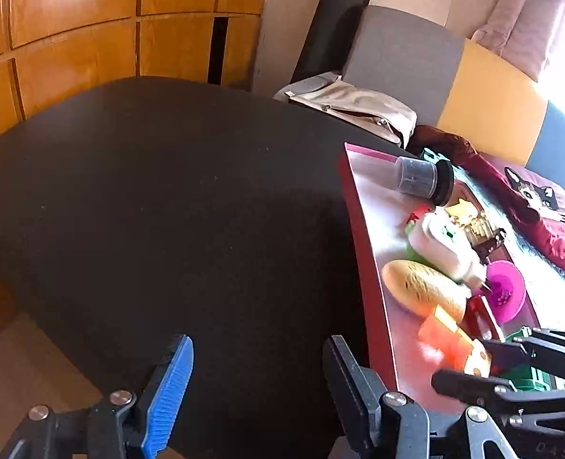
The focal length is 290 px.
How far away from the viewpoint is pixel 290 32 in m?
1.160

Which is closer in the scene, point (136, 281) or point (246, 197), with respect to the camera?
point (136, 281)

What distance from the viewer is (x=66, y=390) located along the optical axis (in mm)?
524

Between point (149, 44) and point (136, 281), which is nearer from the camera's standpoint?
point (136, 281)

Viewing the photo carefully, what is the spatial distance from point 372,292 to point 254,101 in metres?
0.476

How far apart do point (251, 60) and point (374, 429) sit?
1.493 metres

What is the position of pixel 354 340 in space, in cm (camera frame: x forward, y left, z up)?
(20.4, -5.5, -8.1)

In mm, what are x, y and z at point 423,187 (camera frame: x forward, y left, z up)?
(306, -161, 52)

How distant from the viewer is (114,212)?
0.256 metres

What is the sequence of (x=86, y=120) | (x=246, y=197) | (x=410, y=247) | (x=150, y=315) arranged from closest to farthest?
(x=150, y=315) < (x=410, y=247) < (x=246, y=197) < (x=86, y=120)

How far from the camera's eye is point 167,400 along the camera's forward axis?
7.4 centimetres

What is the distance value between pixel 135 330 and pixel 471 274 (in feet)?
0.839

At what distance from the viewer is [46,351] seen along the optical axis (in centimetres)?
57.8

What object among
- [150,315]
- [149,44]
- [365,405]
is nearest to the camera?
[365,405]

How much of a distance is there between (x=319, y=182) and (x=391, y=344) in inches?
9.36

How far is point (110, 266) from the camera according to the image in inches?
8.31

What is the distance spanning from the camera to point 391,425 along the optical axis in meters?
0.064

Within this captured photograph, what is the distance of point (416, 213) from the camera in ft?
0.940

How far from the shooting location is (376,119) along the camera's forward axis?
0.572 meters

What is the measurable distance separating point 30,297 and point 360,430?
0.884ft

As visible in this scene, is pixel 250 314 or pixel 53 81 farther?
pixel 53 81

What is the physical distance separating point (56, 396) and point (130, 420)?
0.798 metres

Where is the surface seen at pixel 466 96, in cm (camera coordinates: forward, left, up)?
(79.7, -64.3, 47.9)
